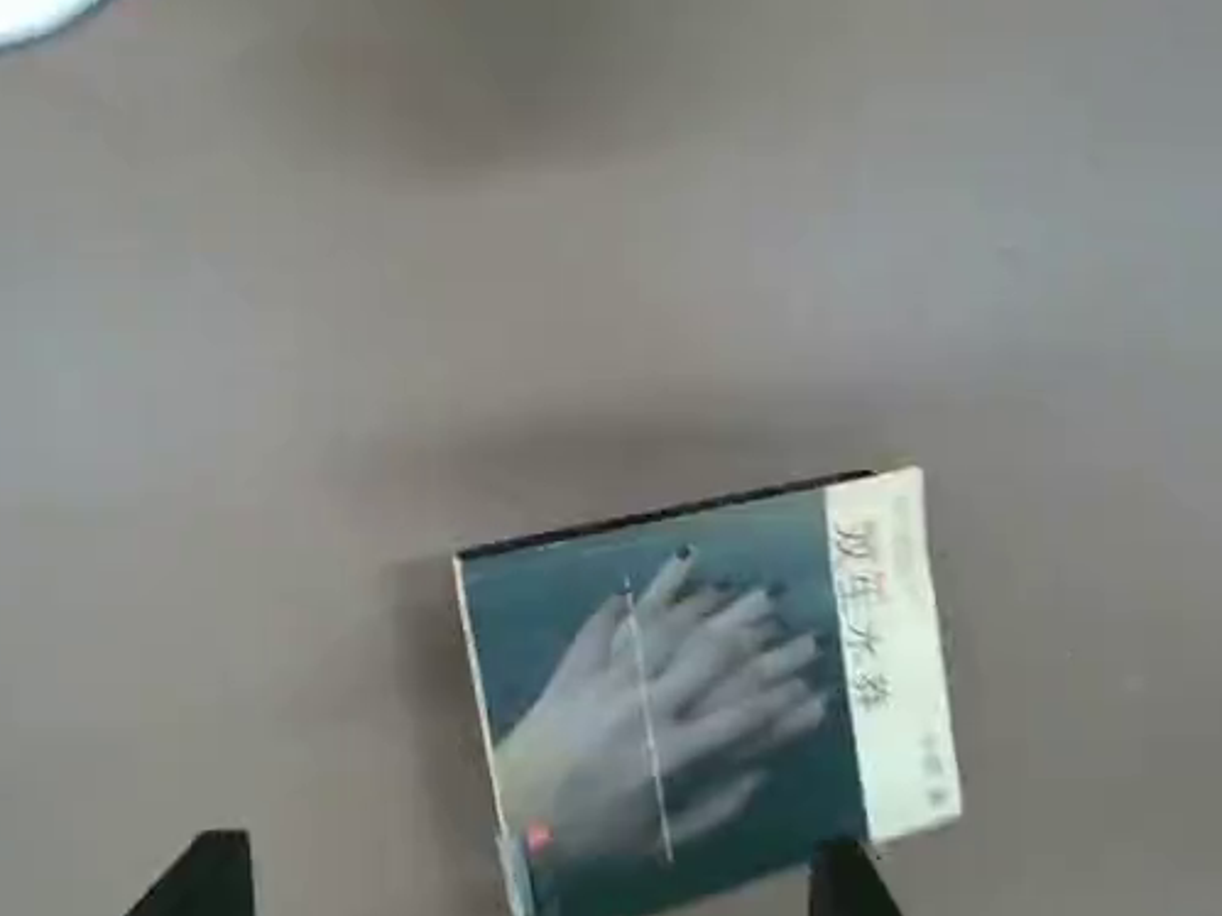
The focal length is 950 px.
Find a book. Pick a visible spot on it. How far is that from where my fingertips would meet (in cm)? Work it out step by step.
Where the fingertips would meet: pixel (537, 848), depth: about 15.6 cm
Book: pixel (711, 679), depth: about 39.7 cm
Ahead = object depth - fingertip depth = 39.7 - 15.6 = 24.1 cm
Right of the fingertips: about 6.0 cm
Down from the fingertips: about 0.7 cm
Total distance = sqrt(ahead^2 + right^2 + down^2) = sqrt(24.1^2 + 6.0^2 + 0.7^2) = 24.8 cm
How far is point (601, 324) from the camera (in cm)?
38.8
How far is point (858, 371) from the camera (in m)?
0.42
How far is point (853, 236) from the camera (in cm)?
41.1
